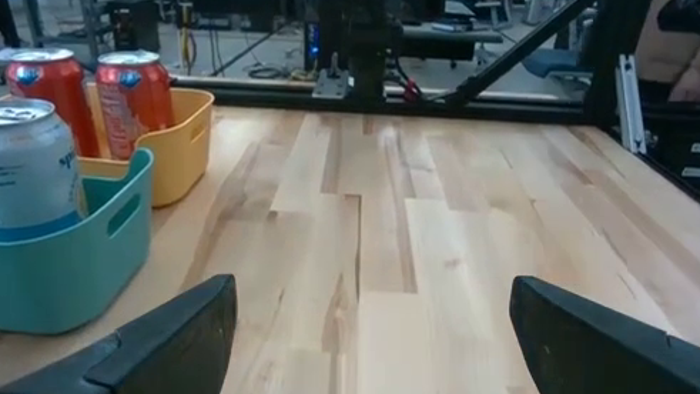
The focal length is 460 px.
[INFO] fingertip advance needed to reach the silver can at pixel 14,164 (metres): 0.16
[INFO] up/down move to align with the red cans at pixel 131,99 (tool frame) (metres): up: 0.01
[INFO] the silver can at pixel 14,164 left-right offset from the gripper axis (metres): left: 0.19
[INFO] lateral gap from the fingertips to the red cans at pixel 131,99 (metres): left: 0.20
